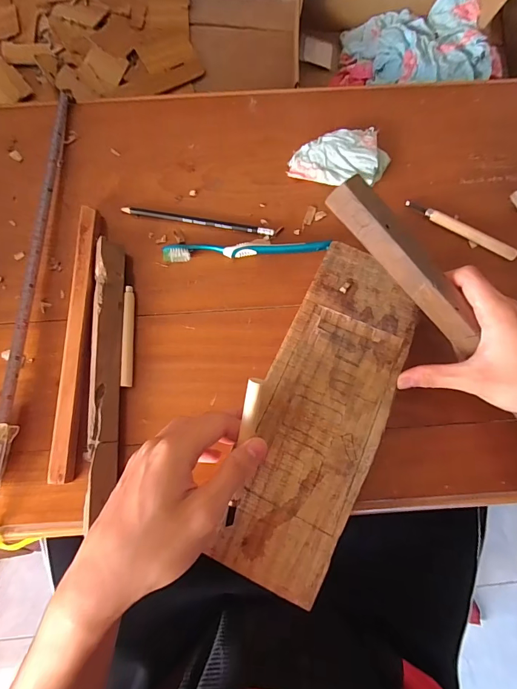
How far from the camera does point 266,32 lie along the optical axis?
2.167 ft

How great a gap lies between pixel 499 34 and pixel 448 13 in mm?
178

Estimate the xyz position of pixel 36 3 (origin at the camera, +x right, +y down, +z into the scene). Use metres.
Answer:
(-0.381, -0.584, 0.623)

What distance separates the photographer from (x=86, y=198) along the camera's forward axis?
1.380 ft

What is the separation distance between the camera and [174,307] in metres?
0.391

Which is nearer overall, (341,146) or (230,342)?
(230,342)

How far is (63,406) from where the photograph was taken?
0.349 meters

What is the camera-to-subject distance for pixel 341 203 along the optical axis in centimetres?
29.7

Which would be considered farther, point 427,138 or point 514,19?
point 514,19

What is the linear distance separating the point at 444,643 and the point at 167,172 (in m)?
0.629

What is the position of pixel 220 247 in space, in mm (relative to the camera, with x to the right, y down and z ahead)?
(-42, -107, 401)

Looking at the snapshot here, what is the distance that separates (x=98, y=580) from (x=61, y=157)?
1.457 feet

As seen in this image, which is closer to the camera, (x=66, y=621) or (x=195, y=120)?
(x=66, y=621)

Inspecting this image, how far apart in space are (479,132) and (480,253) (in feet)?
0.565

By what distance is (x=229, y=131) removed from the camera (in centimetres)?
45.0

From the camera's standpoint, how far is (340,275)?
1.178 feet

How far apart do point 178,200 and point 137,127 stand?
0.117 m

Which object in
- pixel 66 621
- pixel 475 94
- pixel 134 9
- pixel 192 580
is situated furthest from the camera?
pixel 134 9

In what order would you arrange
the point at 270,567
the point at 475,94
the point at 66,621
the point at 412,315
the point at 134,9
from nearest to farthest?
1. the point at 66,621
2. the point at 270,567
3. the point at 412,315
4. the point at 475,94
5. the point at 134,9

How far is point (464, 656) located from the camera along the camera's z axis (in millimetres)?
903

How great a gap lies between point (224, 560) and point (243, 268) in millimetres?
281

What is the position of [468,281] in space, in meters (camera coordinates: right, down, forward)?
(0.176, -0.052, 0.305)

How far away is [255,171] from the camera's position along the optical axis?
43.7 cm
